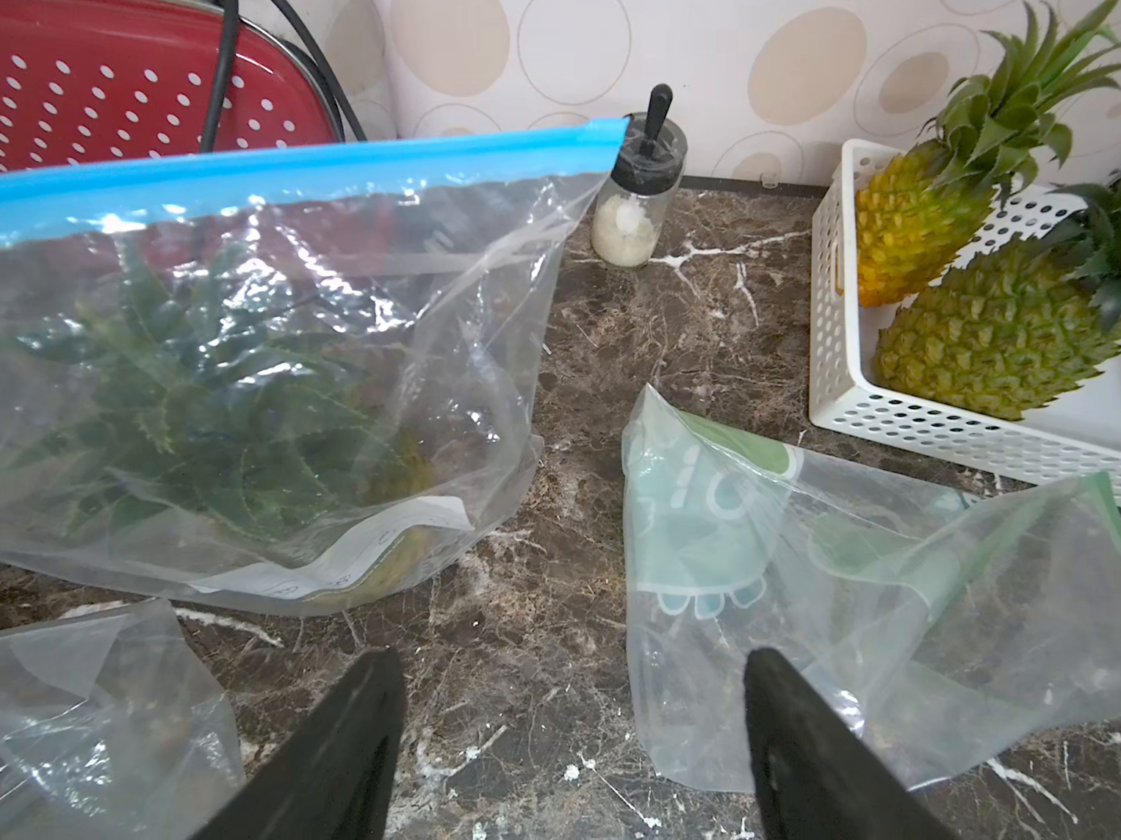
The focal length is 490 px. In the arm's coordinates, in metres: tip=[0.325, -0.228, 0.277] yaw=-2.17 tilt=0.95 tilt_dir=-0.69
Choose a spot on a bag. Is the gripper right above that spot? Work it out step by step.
Bag: at (204, 367)
Spot straight below the gripper: (518, 670)
Error right in the picture: about -0.089 m
Error up in the picture: about 0.064 m
Picture right, in the arm's axes = (cos(yaw), sin(yaw)) = (cos(-2.17), sin(-2.17)) = (-0.564, -0.826)
Picture up, in the arm's axes = (-sin(yaw), cos(yaw)) = (0.826, -0.564)
Move = error right * picture right + error up * picture up = -0.089 * (-0.564, -0.826) + 0.064 * (0.826, -0.564) = (0.103, 0.037) m
Goal = tip + move = (0.325, -0.228) + (0.103, 0.037) = (0.428, -0.191) m
Length of the move = sqrt(0.103^2 + 0.037^2) = 0.109 m
Lined up (within 0.02 m)? 0.109 >= 0.02, so no
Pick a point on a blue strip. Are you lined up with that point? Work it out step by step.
Blue strip: at (33, 205)
Spot straight below the gripper: (518, 670)
Error right in the picture: about -0.107 m
Error up in the picture: about 0.076 m
Picture right, in the arm's axes = (cos(yaw), sin(yaw)) = (cos(-2.17), sin(-2.17)) = (-0.564, -0.826)
Picture up, in the arm's axes = (-sin(yaw), cos(yaw)) = (0.826, -0.564)
Move = error right * picture right + error up * picture up = -0.107 * (-0.564, -0.826) + 0.076 * (0.826, -0.564) = (0.123, 0.046) m
Goal = tip + move = (0.325, -0.228) + (0.123, 0.046) = (0.448, -0.182) m
Length of the move = sqrt(0.123^2 + 0.046^2) = 0.131 m
Lined up (within 0.02 m)? 0.131 >= 0.02, so no
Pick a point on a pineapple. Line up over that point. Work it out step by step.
Pineapple: at (924, 205)
Spot straight below the gripper: (518, 670)
Error right in the picture: about 0.296 m
Error up in the picture: about 0.302 m
Picture right, in the arm's axes = (cos(yaw), sin(yaw)) = (cos(-2.17), sin(-2.17)) = (-0.564, -0.826)
Picture up, in the arm's axes = (-sin(yaw), cos(yaw)) = (0.826, -0.564)
Move = error right * picture right + error up * picture up = 0.296 * (-0.564, -0.826) + 0.302 * (0.826, -0.564) = (0.083, -0.415) m
Goal = tip + move = (0.325, -0.228) + (0.083, -0.415) = (0.408, -0.643) m
Length of the move = sqrt(0.083^2 + (-0.415)^2) = 0.423 m
Lined up before the move (within 0.02 m)? 0.423 >= 0.02, so no
